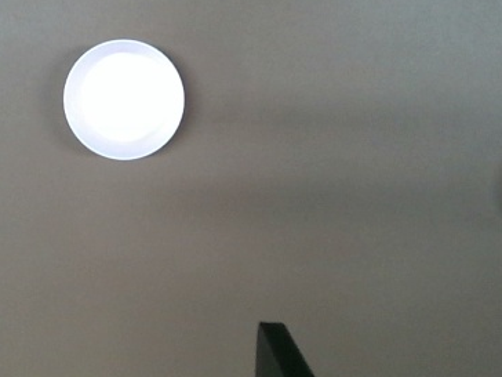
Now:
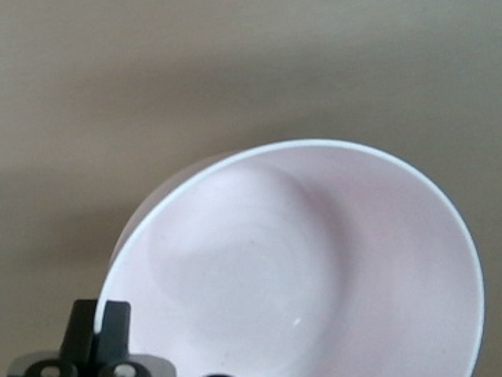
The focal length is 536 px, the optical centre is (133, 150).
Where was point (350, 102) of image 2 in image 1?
[368, 55]
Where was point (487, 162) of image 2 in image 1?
[444, 105]
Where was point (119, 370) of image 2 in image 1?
on the gripper
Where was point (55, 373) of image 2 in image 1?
on the gripper
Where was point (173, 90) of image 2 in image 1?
[271, 30]
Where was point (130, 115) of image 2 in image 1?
[245, 39]
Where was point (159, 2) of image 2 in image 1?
out of view
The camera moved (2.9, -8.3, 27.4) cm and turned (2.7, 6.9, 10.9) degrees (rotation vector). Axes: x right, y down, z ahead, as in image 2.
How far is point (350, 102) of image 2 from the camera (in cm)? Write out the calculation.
Match in image 1: (368, 55)
Lens distortion: small
Corrected for the turn = (368, 55) rotated by (-2.7, -6.9, -10.9) degrees = (275, 50)
Parallax in x = 275 − 350 = -75 px
Pixels from centre = 275 − 133 = 142 px
Depth = (focal length × move right − pixels from centre × move ahead) ÷ parallax = (536 × 2.9 − 142 × 27.4) ÷ (-75) = (1554.4 − 3890.8) ÷ (-75) = -2336.4 ÷ (-75) = 31.2 cm
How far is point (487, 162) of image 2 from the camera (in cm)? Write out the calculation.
Match in image 1: (444, 105)
Lens distortion: small
Corrected for the turn = (444, 105) rotated by (-2.7, -6.9, -10.9) degrees = (351, 84)
Parallax in x = 351 − 487 = -136 px
Pixels from centre = 351 − 133 = 218 px
Depth = (focal length × move right − pixels from centre × move ahead) ÷ parallax = (536 × 2.9 − 218 × 27.4) ÷ (-136) = (1554.4 − 5973.2) ÷ (-136) = -4418.8 ÷ (-136) = 32.5 cm
